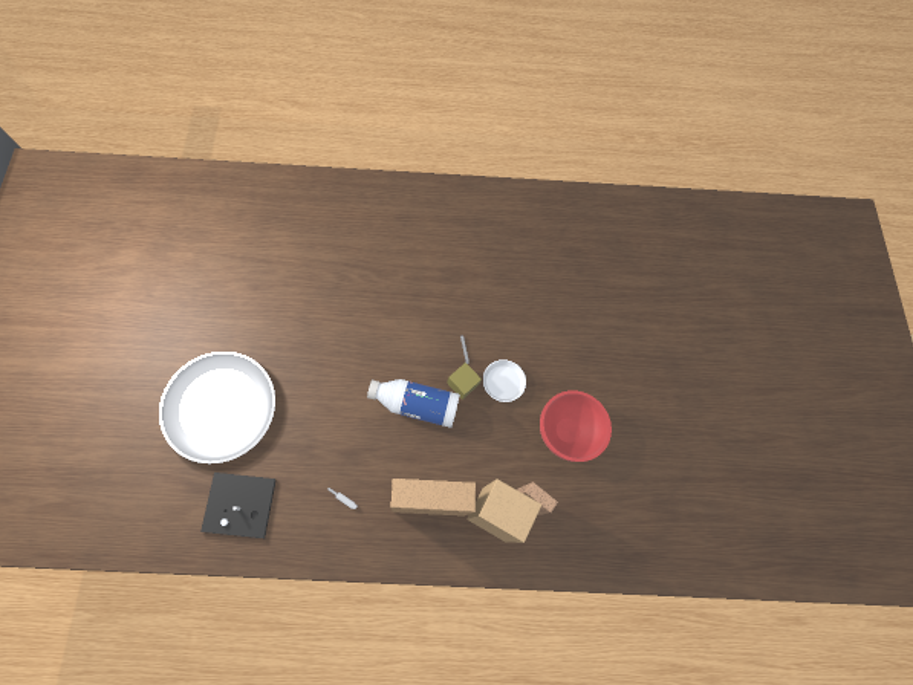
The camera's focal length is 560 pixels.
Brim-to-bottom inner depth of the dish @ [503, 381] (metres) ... 0.01
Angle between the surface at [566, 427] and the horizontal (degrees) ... 2
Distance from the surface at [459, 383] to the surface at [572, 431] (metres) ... 0.21
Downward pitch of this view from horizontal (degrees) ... 70
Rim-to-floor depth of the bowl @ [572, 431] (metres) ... 0.05
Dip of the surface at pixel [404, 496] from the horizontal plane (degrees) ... 0
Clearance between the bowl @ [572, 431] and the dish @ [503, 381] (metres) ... 0.05
